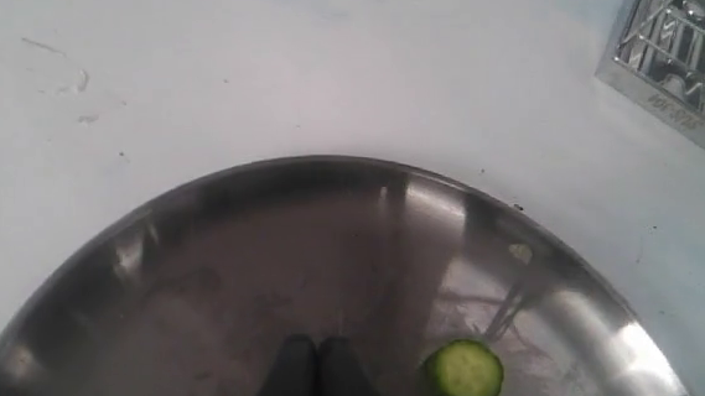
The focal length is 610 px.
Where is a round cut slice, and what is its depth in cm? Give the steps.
Pixel: (462, 374)
Opposite edges: (430, 393), (498, 359)
Size in pixels = sqrt((498 - 430)**2 + (393 - 359)**2) = 76 px
Physical size ~ 2.8 cm
Depth = focal length * physical size / size in pixels = 610 * 2.8 / 76 = 22.5 cm
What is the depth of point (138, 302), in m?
0.204
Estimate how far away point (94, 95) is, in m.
0.242
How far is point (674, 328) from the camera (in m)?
0.283
